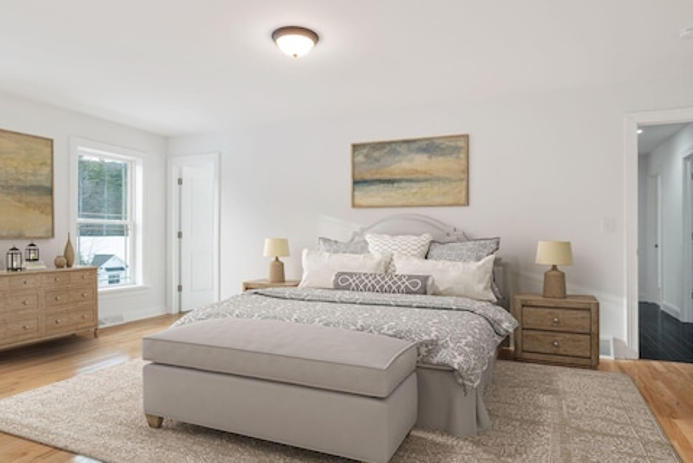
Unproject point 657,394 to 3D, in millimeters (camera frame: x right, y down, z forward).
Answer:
(2065, 1081, 3099)

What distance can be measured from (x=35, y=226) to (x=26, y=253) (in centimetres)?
29

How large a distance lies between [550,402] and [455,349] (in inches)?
39.1

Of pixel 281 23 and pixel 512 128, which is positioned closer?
pixel 281 23

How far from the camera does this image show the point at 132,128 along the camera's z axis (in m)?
5.59

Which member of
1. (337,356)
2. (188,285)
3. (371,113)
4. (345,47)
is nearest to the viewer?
(337,356)

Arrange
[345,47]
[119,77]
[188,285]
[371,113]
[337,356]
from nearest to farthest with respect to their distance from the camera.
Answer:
1. [337,356]
2. [345,47]
3. [119,77]
4. [371,113]
5. [188,285]

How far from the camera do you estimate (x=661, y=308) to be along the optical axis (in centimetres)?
669

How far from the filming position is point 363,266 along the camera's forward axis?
403 centimetres

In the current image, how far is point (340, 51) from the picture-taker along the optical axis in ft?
10.9

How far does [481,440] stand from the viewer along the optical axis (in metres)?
2.36

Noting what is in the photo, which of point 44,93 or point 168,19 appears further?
point 44,93

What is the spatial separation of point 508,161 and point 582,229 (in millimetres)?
895

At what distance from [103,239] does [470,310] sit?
172 inches

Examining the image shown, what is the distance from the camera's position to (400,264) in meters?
3.96

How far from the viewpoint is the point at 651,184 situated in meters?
7.45

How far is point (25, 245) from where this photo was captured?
4490mm

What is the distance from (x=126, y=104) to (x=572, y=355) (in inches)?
184

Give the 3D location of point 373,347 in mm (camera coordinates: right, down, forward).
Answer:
(130, 550, 2197)

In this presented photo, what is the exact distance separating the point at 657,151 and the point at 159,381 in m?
7.70

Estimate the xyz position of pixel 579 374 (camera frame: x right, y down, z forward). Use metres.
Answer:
(1.74, 1.06, 3.48)

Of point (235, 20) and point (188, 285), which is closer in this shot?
point (235, 20)

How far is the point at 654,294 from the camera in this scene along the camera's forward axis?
7105 mm
